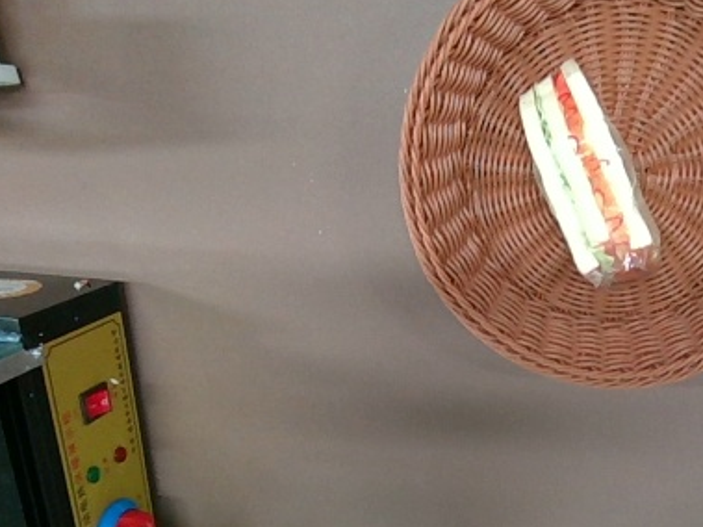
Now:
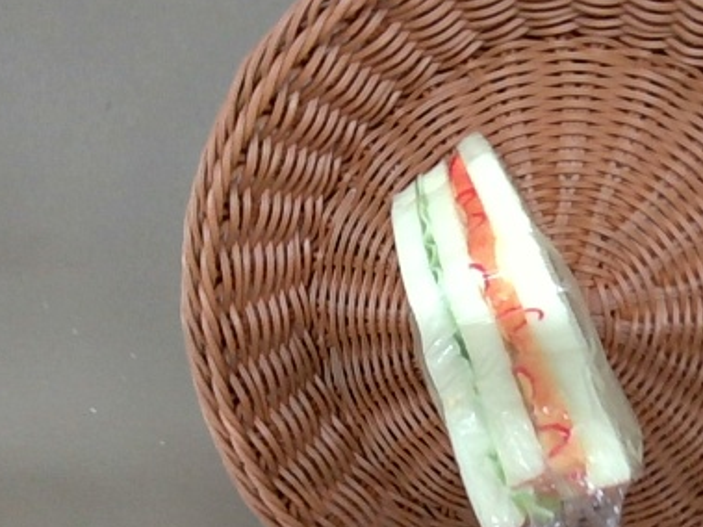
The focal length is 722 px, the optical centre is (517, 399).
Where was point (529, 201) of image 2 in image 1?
[600, 100]
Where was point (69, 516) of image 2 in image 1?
[301, 300]
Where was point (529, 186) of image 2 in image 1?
[599, 91]
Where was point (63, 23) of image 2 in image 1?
out of view
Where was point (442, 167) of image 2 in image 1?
[549, 79]
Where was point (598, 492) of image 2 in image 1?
[635, 252]
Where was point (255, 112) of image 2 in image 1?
[450, 47]
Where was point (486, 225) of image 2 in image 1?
[578, 113]
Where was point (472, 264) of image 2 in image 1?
[570, 135]
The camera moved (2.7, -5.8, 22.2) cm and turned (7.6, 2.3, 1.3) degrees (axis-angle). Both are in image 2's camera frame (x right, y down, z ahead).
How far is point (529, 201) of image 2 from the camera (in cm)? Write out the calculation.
In image 1: (600, 100)
Lens distortion: small
Without the rotation = (600, 100) rotated by (-7.6, -2.3, -1.3) degrees = (562, 206)
Shift in x = 562 - 529 = 33 px
Pixels from centre = 562 - 517 = 45 px
Depth = (focal length * move right - pixels from centre * move ahead) / shift = (722 * 2.7 - 45 * 22.2) / 33 = (1949.4 - 999) / 33 = 950.4 / 33 = 28.8 cm
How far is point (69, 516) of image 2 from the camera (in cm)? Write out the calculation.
In image 1: (301, 300)
Lens distortion: small
Without the rotation = (301, 300) rotated by (-7.6, -2.3, -1.3) degrees = (270, 401)
Shift in x = 270 - 69 = 201 px
Pixels from centre = 270 - 517 = -247 px
Depth = (focal length * move right - pixels from centre * move ahead) / shift = (722 * 2.7 - (-247) * 22.2) / 201 = (1949.4 - (-5483.4)) / 201 = 7432.8 / 201 = 37.0 cm
